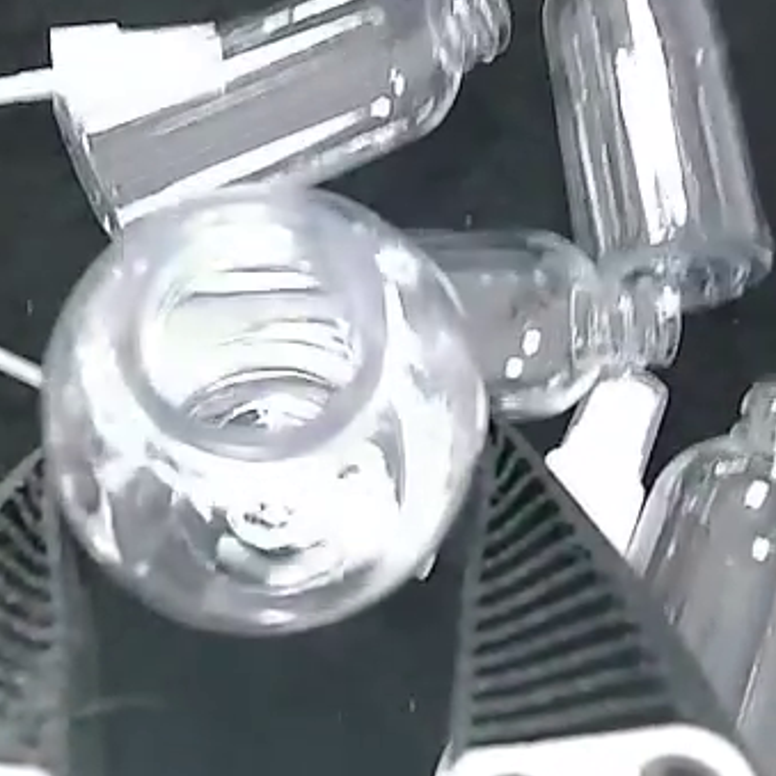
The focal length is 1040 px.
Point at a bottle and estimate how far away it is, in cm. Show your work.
Location: (655, 159)
Edges: (560, 122), (731, 81)
Size in pixels = sqrt((731 - 560)^2 + (122 - 81)^2) = 176 px
Physical size: about 4.0 cm
Distance = focal length * physical size / size in pixels = 1040 * 4.0 / 176 = 23.6 cm
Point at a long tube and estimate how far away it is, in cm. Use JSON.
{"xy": [26, 85], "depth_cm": 26.8}
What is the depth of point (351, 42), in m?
0.240
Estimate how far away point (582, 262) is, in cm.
23.2
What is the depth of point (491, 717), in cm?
9.2
